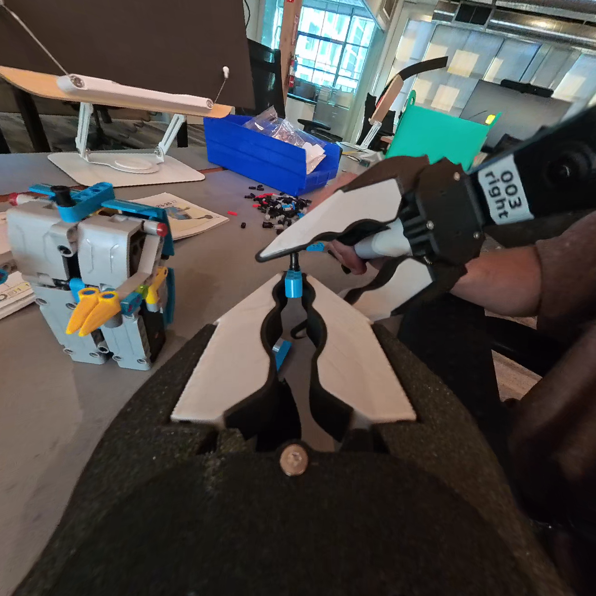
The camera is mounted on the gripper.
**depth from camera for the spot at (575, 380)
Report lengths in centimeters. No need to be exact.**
Somewhere near 22 cm.

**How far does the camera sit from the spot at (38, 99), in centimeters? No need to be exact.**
243 cm, roughly.

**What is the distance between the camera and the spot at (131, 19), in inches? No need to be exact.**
13 in, roughly.

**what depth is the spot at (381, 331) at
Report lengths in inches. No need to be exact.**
Around 4 in.

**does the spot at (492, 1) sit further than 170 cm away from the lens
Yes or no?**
yes

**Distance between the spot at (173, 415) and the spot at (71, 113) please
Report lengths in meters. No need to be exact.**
roughly 4.12 m

